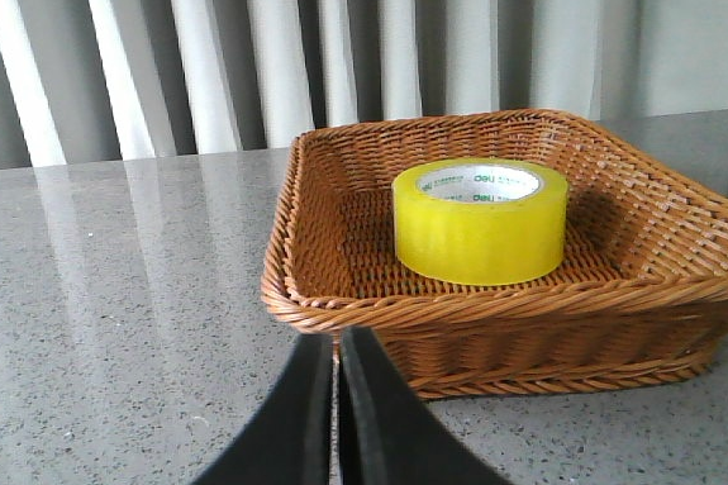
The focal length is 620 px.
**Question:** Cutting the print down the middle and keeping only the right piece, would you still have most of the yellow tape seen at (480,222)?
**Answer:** yes

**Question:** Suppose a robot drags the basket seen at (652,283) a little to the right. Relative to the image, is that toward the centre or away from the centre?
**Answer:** away from the centre

